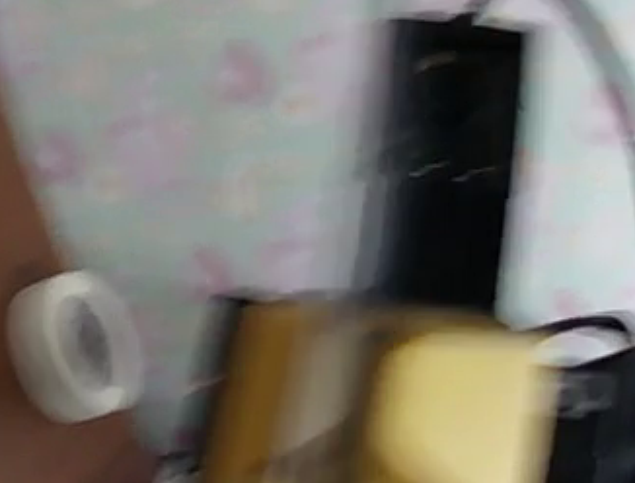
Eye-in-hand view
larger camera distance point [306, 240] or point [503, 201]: point [306, 240]
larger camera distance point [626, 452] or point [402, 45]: point [626, 452]
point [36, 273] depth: 646 mm
